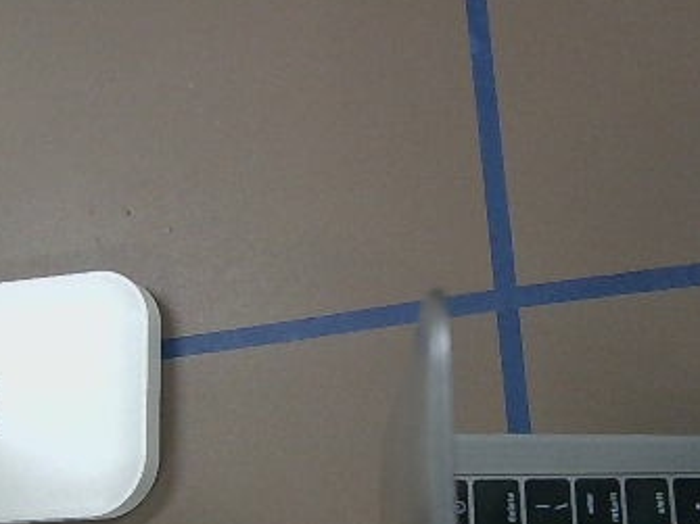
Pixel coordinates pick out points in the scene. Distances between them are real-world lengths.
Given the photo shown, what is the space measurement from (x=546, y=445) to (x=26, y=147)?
0.320 m

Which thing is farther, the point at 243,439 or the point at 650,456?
the point at 243,439

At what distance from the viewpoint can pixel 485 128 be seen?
1.525ft

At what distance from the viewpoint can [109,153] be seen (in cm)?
51.7

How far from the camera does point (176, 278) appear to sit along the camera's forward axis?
19.10 inches

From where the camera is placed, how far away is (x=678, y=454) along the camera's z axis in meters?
0.391

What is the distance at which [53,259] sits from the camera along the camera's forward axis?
507 millimetres

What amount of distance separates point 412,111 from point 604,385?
0.161 meters

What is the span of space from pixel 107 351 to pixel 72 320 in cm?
2.6

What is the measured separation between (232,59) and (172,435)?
0.644 feet

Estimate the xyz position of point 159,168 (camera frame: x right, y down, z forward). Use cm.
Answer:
(-9.8, -4.8, 50.6)

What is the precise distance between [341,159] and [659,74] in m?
0.152

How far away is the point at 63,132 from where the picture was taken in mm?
529

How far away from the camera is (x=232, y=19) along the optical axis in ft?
1.709

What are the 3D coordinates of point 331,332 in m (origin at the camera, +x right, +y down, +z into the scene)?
(-0.009, 0.033, 0.455)

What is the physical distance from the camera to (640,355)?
415mm

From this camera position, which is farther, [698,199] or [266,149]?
[266,149]

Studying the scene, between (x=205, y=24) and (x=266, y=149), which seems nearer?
(x=266, y=149)

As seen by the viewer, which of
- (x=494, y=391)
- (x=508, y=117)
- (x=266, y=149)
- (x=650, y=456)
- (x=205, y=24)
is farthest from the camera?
(x=205, y=24)

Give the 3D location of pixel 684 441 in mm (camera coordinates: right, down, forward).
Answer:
(137, 74, 392)

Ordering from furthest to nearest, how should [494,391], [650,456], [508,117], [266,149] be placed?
[266,149] → [508,117] → [494,391] → [650,456]

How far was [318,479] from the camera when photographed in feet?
1.429

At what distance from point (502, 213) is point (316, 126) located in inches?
4.14
